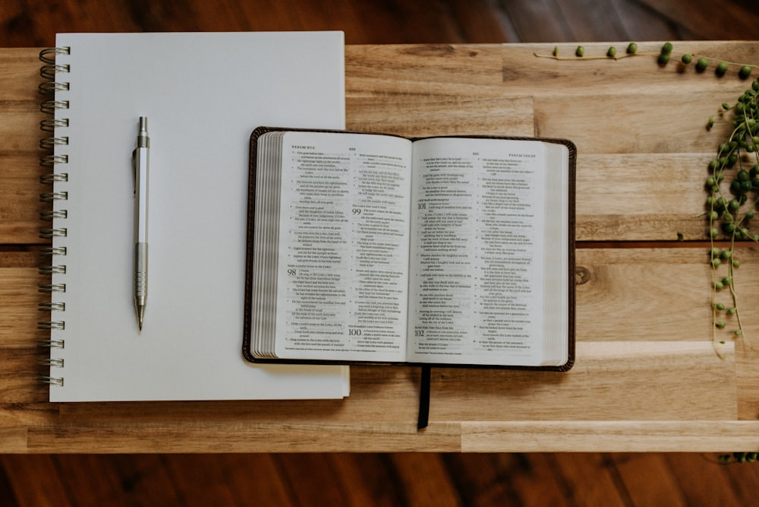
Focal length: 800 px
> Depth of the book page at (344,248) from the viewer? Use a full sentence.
The book page at (344,248) has a depth from the camera of 55.3 centimeters.
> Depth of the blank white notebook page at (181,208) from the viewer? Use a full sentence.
The blank white notebook page at (181,208) has a depth from the camera of 56.1 centimeters.
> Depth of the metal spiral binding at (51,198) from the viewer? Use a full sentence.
The metal spiral binding at (51,198) has a depth from the camera of 56.0 centimeters.
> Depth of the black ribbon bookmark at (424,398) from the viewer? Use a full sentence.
The black ribbon bookmark at (424,398) has a depth from the camera of 56.2 centimeters.
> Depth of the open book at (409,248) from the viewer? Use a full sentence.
The open book at (409,248) has a depth from the camera of 55.9 centimeters.
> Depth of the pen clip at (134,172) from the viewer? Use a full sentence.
The pen clip at (134,172) has a depth from the camera of 55.7 centimeters.
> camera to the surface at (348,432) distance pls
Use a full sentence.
Along the camera's viewing axis, the surface at (348,432) is 56.6 centimeters out.
